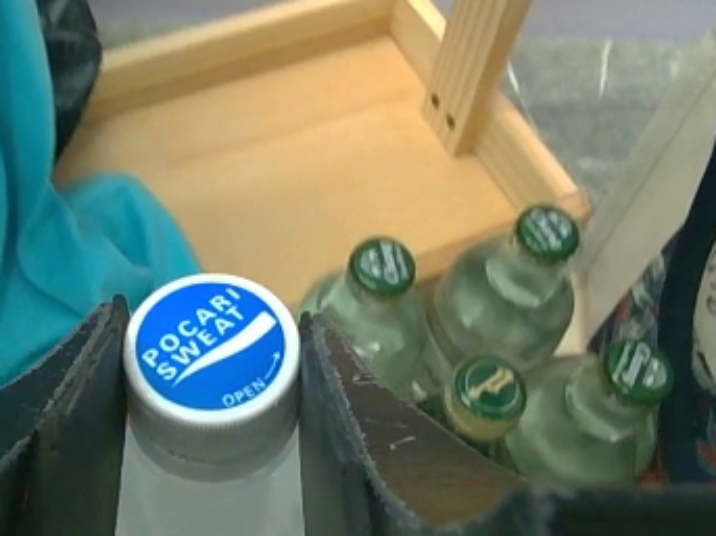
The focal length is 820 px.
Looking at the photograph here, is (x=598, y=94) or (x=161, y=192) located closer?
(x=161, y=192)

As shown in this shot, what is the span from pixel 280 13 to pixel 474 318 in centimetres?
28.7

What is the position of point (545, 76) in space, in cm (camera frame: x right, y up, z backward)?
(14.3, 14.9, -64.8)

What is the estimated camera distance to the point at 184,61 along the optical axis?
552 mm

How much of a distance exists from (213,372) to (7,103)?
36.7 centimetres

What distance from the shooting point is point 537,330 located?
0.392m

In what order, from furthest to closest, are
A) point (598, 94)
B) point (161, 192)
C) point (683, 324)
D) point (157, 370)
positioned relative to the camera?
point (598, 94) → point (161, 192) → point (683, 324) → point (157, 370)

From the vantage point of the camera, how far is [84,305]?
1.448 ft

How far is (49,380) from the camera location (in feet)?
0.331

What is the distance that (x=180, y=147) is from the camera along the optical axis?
554mm

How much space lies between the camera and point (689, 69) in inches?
14.83

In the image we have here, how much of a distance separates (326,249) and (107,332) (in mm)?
408

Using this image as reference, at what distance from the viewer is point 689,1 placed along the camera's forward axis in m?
0.657

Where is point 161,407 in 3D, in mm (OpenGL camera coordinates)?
(-23, -16, -95)

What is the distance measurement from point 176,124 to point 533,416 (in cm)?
32.5

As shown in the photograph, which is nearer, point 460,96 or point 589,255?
point 589,255

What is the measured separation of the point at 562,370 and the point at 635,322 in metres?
0.076

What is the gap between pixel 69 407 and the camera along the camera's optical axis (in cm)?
9.1

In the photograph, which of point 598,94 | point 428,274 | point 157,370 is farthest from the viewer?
point 598,94

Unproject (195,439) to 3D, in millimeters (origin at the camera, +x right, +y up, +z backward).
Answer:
(-17, -18, -87)

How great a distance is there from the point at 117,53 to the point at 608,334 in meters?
0.353

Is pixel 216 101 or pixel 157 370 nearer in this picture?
pixel 157 370

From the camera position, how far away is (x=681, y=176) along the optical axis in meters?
0.396
